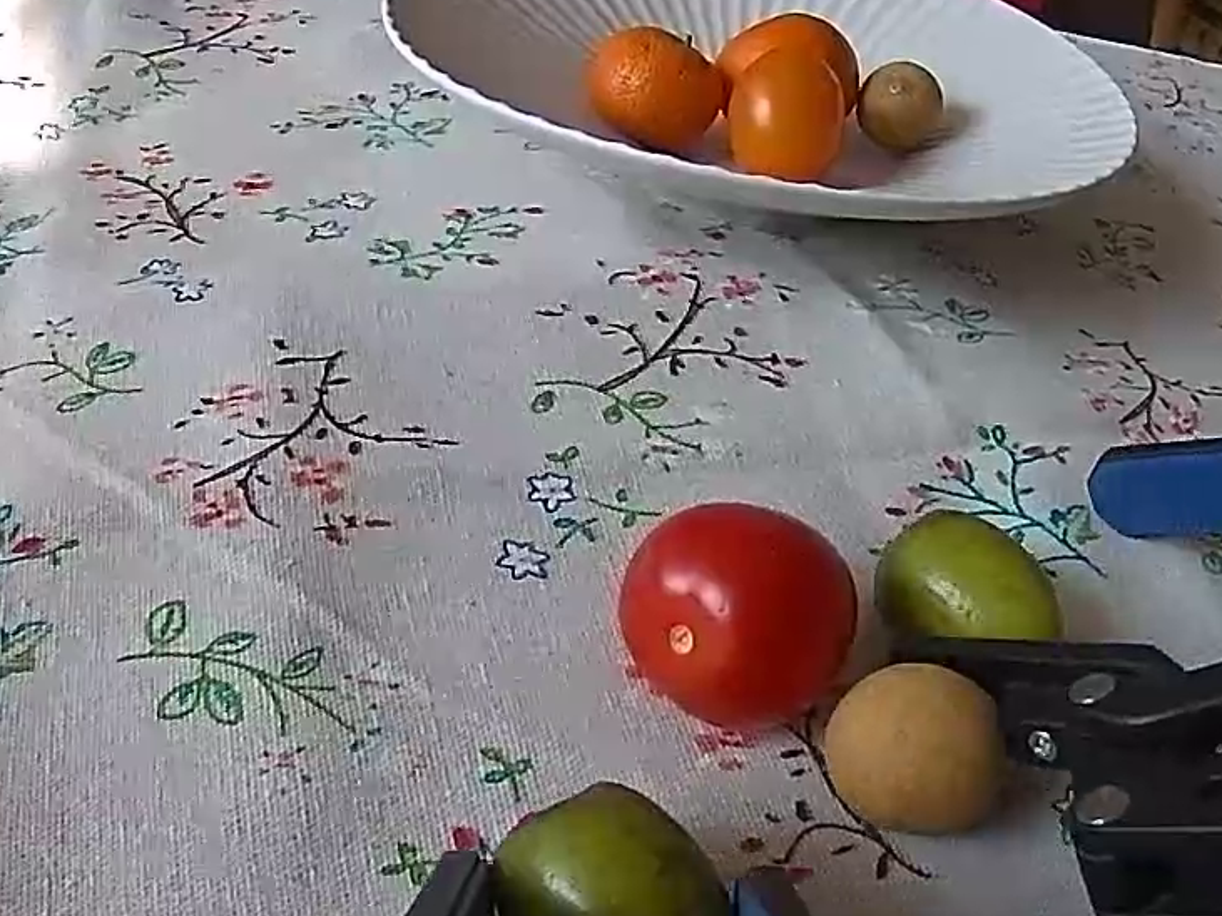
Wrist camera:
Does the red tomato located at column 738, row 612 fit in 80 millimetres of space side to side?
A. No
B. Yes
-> B.
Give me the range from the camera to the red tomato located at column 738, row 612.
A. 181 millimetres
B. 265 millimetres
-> A.
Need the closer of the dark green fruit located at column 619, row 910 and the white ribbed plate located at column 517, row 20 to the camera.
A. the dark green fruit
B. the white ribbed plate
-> A.
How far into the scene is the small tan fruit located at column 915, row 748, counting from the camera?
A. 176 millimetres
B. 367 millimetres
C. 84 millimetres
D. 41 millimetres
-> A.
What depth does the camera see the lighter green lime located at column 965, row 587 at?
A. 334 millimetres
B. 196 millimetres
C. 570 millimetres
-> B.
